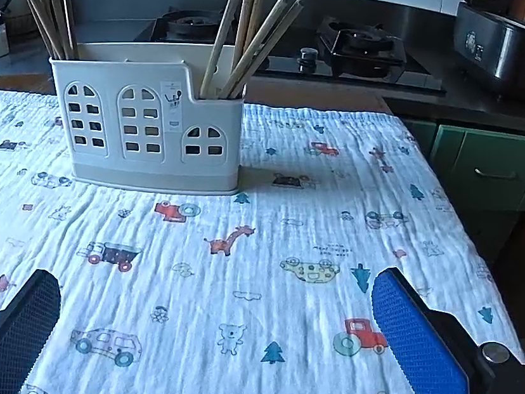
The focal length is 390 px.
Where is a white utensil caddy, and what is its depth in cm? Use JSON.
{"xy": [138, 125], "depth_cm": 37.4}
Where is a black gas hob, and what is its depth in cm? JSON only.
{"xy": [339, 51], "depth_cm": 88.8}
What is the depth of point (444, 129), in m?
0.706
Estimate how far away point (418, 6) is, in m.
1.068
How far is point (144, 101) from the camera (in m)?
0.358
